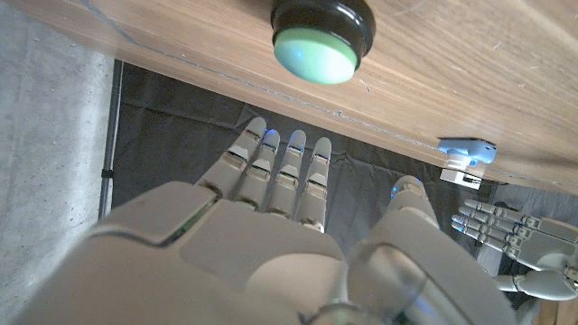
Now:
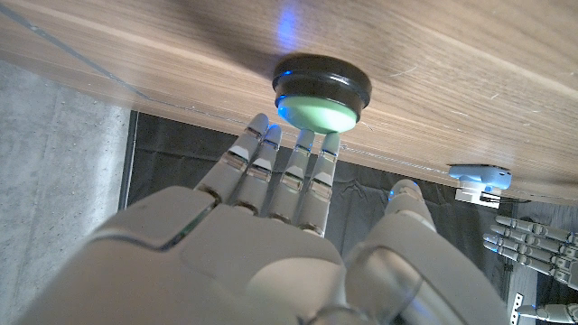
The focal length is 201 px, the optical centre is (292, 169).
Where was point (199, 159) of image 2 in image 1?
[189, 119]
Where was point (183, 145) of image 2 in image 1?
[173, 103]
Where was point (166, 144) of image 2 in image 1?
[154, 101]
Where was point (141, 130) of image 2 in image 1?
[126, 82]
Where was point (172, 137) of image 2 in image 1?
[161, 93]
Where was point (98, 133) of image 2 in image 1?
[79, 81]
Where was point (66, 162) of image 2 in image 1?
[44, 108]
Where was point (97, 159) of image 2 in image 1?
[79, 110]
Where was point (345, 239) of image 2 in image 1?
[333, 209]
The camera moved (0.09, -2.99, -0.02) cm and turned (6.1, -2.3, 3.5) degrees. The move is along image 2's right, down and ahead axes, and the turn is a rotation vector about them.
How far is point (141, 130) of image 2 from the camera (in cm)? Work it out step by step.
In image 1: (126, 82)
Lens distortion: small, but non-square pixels can throw off triangulation
Depth ≈ 68.7 cm
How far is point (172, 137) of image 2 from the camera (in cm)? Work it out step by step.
In image 1: (161, 93)
Lens distortion: small, but non-square pixels can throw off triangulation
Depth ≈ 70.1 cm
